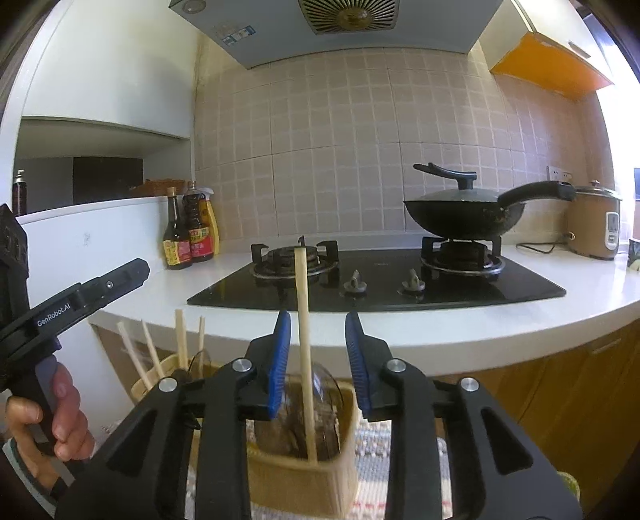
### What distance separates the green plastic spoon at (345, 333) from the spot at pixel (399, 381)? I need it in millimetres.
This photo doesn't show any green plastic spoon.

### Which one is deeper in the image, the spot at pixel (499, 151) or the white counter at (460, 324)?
the spot at pixel (499, 151)

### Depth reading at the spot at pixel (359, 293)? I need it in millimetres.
approx. 415 mm

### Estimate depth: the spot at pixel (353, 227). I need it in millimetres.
approx. 836 mm

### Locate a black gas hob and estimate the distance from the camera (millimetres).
(380, 280), 469 mm

